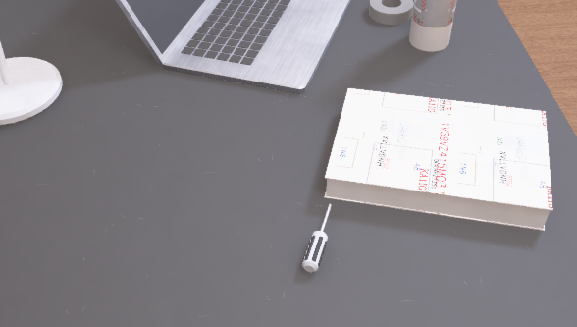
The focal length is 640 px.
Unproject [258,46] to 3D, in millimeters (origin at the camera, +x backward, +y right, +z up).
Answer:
(-958, -45, 174)

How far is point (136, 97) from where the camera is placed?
35.38 inches

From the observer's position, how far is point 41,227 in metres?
0.73

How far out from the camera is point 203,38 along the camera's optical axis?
0.98 meters

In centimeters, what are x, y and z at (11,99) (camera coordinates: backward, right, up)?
(-87.3, -37.9, 8.7)

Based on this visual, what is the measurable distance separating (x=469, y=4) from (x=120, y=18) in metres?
0.57

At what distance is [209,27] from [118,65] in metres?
0.15

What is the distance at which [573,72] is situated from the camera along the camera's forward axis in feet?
6.97

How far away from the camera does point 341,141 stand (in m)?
0.77

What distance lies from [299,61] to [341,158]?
0.766 ft

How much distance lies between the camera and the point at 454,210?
72.2 cm

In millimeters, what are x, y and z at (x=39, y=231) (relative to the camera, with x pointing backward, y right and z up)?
(-726, -284, -77)

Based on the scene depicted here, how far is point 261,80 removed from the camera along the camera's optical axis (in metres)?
0.90

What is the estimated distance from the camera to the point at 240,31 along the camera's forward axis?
98.8 centimetres

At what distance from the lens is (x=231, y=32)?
987 millimetres
